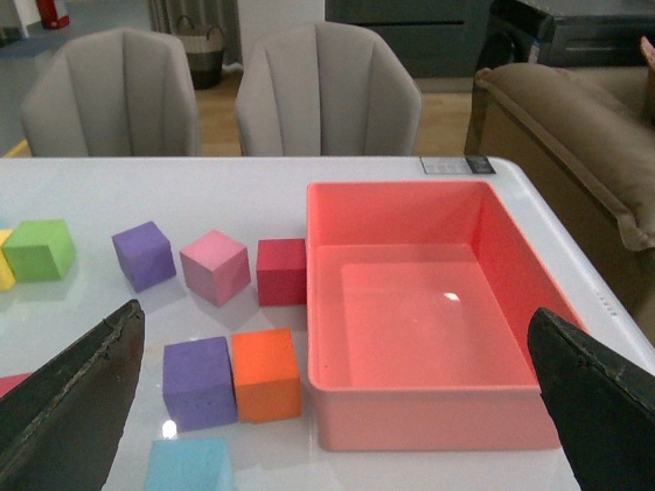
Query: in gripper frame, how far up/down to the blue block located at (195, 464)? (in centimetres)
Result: 27.1 centimetres down.
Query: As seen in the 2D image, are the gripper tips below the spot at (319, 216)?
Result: Yes.
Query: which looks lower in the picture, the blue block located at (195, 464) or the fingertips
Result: The blue block located at (195, 464).
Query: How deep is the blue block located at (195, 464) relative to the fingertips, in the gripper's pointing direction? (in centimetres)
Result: 13.4 centimetres.
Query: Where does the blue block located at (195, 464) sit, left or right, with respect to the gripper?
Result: Left.
